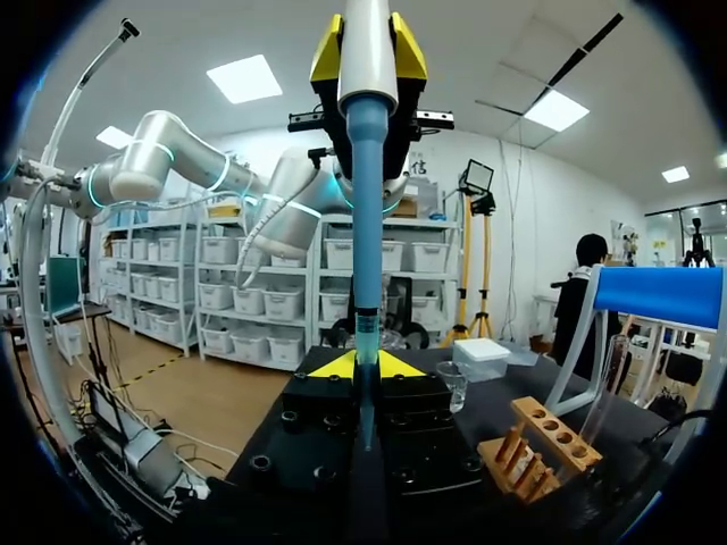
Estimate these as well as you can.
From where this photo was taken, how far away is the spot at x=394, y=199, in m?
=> 0.313 metres.
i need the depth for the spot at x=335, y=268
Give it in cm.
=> 183.9 centimetres.
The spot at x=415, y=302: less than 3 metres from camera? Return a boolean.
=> True
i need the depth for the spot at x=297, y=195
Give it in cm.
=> 32.0 centimetres.
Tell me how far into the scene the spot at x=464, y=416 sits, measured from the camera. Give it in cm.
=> 33.2 centimetres.
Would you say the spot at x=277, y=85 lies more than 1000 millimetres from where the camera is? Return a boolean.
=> True
